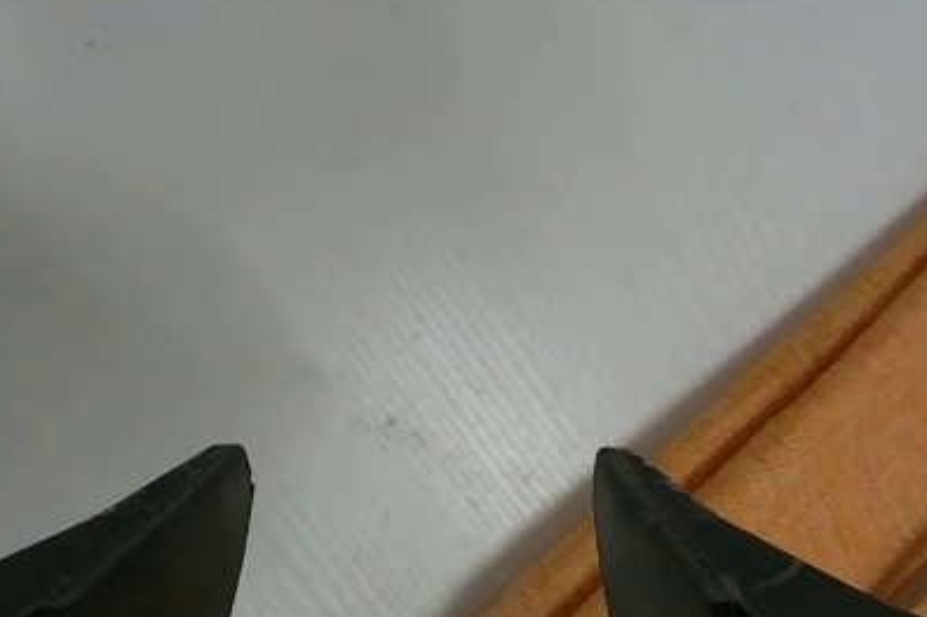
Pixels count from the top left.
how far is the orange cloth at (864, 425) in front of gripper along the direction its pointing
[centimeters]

Still 6.3 centimeters.

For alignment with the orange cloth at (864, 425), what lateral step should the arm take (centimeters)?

11.5 centimeters to the right or so.

